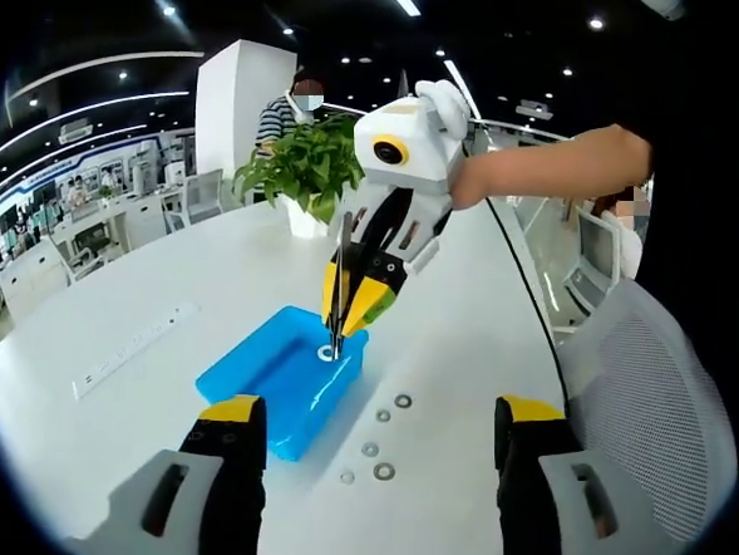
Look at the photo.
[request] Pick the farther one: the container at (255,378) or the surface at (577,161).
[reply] the container at (255,378)
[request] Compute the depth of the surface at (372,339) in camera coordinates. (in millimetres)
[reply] 361mm
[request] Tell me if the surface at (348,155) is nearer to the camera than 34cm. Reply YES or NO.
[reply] NO
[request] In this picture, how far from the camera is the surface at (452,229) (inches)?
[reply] 33.9in
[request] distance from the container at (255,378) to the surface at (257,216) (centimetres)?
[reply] 83.3cm
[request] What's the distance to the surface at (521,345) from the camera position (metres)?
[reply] 0.342m
